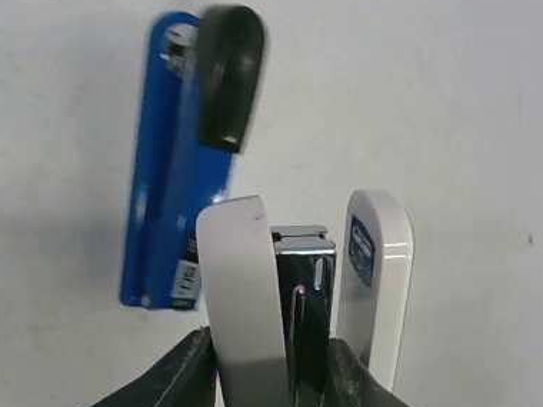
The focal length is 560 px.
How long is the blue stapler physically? Measured along its longest side, the blue stapler is about 14.0 cm.
